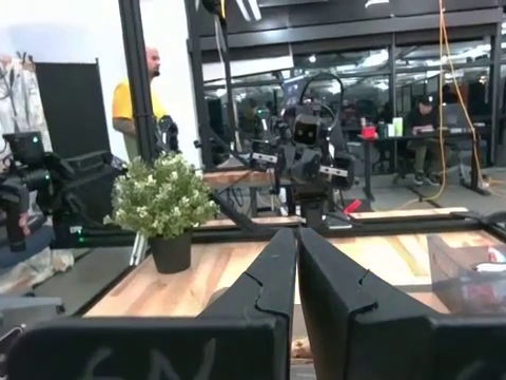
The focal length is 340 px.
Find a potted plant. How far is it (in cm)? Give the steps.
Pixel: (161, 204)
Edges: (141, 235), (199, 174)
Span in the image = sqrt((199 - 141)**2 + (235 - 174)**2) = 84 px
Real span ~ 14.7 cm
Depth = focal length * real span / span in the image = 340 * 14.7 / 84 = 59.5 cm
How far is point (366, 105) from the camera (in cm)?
462.9
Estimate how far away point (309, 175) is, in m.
0.583
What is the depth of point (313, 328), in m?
0.086
